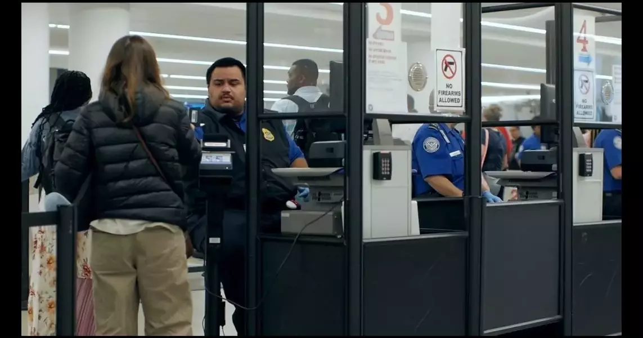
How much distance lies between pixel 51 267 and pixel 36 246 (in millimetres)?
222

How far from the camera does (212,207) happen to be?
136 inches

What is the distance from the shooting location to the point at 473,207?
354 cm

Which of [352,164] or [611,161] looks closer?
[352,164]

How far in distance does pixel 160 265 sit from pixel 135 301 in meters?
0.21

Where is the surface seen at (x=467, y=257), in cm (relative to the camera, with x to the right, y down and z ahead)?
(67, 41, 352)

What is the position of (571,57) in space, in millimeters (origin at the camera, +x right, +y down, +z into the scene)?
(1328, -593, 4070)

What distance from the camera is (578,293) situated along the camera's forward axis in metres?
4.07

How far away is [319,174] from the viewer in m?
3.44

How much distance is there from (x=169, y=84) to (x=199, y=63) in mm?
2669

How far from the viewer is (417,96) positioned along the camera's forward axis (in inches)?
138

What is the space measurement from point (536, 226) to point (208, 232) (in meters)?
1.64

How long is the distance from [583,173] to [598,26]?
1.11m

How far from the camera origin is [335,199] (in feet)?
11.2

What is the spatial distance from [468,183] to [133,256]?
1.56 m

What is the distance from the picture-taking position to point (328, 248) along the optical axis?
10.4 feet

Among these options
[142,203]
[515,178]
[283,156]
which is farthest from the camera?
[515,178]

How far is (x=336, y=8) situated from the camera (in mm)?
9641

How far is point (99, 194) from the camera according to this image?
308cm

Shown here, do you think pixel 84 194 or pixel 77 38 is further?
pixel 77 38

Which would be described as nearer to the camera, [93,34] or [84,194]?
[84,194]

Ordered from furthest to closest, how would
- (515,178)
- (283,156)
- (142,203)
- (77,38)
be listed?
(77,38)
(515,178)
(283,156)
(142,203)

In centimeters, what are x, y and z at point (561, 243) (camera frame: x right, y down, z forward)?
(124, 39, 398)
